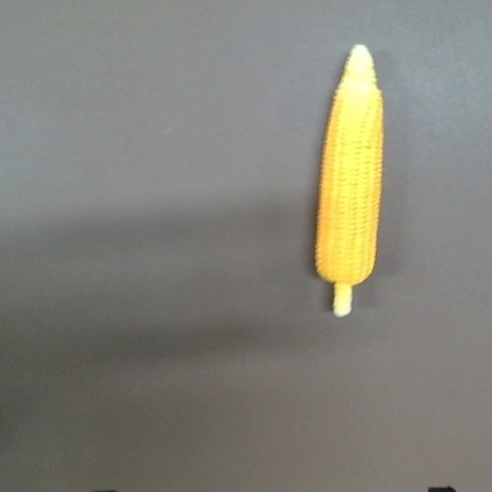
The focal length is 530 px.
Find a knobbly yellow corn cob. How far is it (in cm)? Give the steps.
Pixel: (352, 166)
Opposite edges: (341, 317), (360, 44)
Apparent size = √((360 − 341)² + (317 − 44)²) = 274 px
Actual size ≈ 21.7 cm
Depth = focal length × actual size / apparent size = 530 × 21.7 / 274 = 42.0 cm
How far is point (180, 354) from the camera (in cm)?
48.9
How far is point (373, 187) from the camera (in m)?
0.41
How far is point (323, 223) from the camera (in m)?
0.42
